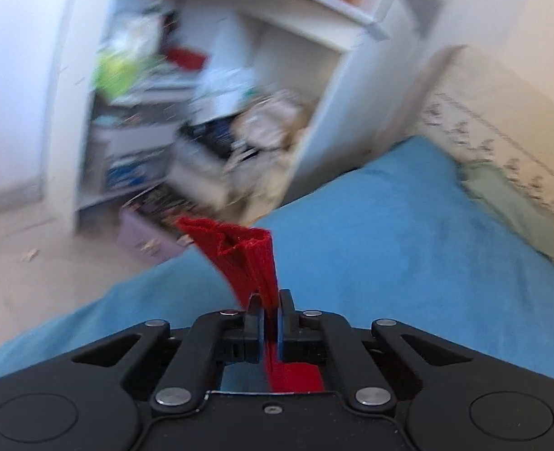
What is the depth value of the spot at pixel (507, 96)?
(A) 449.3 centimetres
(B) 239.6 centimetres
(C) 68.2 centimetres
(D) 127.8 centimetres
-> D
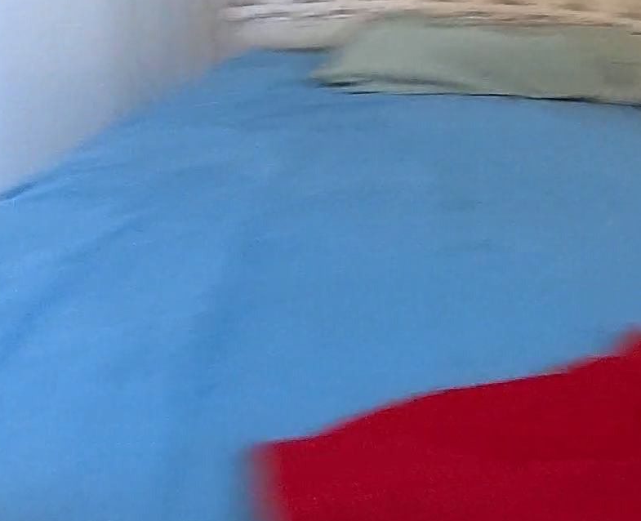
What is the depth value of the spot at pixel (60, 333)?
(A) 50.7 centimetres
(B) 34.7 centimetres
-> B
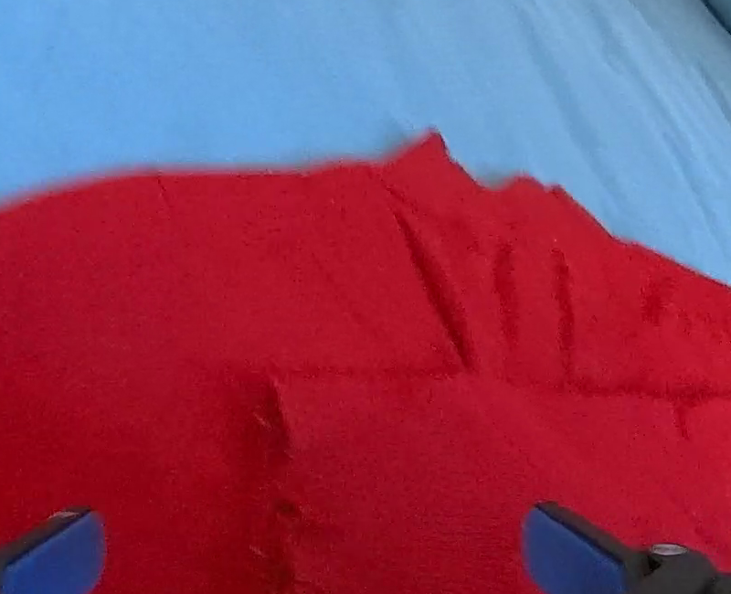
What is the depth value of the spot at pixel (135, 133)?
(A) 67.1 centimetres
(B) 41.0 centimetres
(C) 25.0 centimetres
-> C
